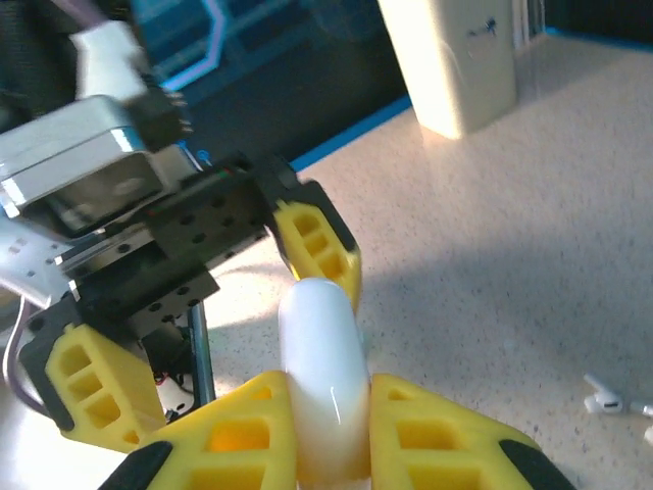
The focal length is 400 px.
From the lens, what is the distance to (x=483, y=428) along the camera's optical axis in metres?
0.066

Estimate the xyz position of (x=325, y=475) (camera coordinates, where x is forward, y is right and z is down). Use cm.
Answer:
(7.9, 0.0, 4.5)

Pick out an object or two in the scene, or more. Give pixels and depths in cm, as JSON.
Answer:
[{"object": "white earbud", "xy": [602, 401], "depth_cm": 28.0}, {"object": "case", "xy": [324, 368], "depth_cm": 8.8}]

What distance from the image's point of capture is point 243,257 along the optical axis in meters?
0.590

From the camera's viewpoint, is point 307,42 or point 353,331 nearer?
point 353,331

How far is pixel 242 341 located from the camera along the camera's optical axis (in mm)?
475

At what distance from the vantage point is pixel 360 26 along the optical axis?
2.171 feet

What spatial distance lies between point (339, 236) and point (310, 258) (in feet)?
0.060

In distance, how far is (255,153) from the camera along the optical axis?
72.9 centimetres

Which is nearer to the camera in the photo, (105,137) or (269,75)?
(105,137)

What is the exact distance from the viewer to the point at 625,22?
58.8 centimetres

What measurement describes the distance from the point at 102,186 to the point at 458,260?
1.224 feet

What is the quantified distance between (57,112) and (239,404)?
10.5cm

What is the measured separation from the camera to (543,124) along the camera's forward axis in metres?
0.529

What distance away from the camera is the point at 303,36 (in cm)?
64.1

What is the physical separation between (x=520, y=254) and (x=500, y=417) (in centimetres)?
16.9

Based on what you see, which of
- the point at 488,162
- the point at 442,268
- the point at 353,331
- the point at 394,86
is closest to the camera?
the point at 353,331

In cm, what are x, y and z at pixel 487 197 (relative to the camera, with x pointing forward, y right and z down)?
(47.8, 19.1, -6.2)
